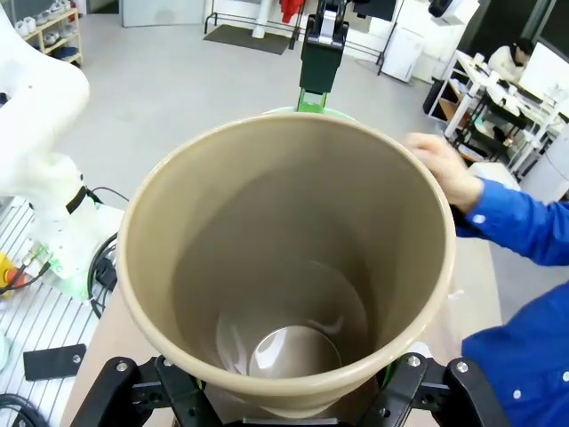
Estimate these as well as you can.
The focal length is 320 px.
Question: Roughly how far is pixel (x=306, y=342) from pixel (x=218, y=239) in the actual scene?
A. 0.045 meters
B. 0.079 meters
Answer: B.

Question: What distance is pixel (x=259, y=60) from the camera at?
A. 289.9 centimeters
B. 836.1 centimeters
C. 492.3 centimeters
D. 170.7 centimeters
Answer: A.

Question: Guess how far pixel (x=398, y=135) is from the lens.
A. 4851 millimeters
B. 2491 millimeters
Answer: B.

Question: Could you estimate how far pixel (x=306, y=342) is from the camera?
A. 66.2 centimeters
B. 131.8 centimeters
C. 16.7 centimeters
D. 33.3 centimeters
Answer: C.

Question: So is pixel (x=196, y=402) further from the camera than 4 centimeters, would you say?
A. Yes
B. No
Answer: A.

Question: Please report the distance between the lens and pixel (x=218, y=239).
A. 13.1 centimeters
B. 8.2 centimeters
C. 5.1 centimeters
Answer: A.

